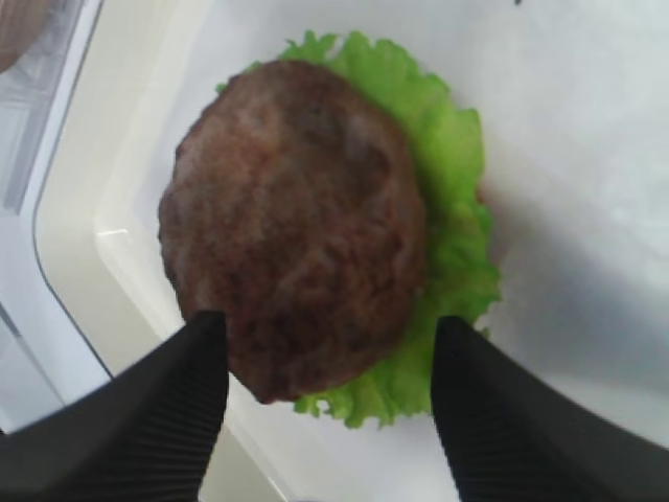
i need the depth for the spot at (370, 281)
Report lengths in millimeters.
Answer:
123 millimeters
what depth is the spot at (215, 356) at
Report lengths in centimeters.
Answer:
10.9 centimeters
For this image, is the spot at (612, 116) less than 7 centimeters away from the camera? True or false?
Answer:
false
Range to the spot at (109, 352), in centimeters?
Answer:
22.7 centimeters
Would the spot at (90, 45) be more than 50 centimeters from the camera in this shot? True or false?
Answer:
false
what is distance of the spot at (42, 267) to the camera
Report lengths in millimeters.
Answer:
239 millimeters
